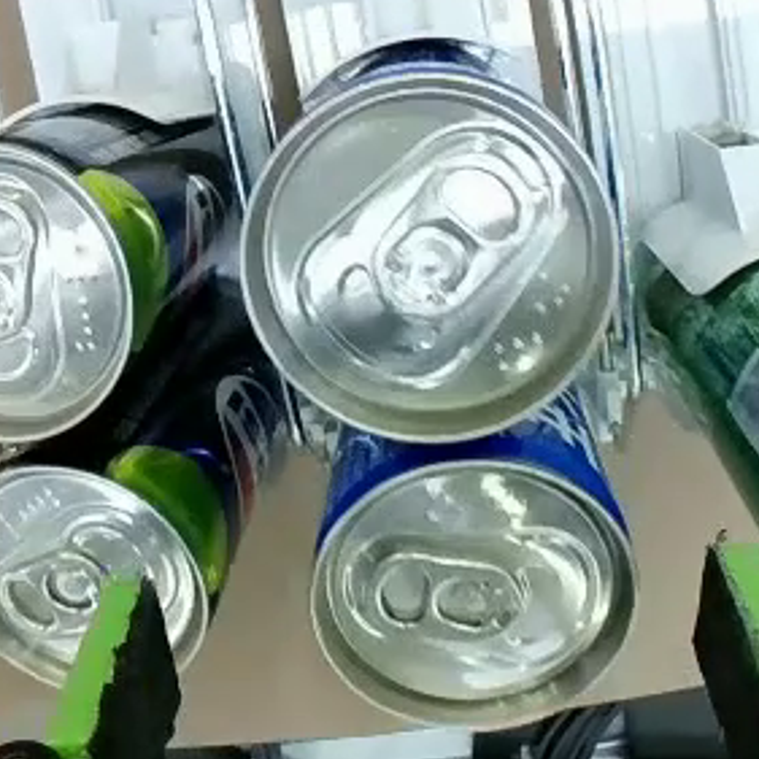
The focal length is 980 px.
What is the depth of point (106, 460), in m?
0.17
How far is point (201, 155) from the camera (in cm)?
22.1
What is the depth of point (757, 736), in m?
0.10
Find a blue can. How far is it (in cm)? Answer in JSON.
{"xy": [476, 563], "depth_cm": 14.4}
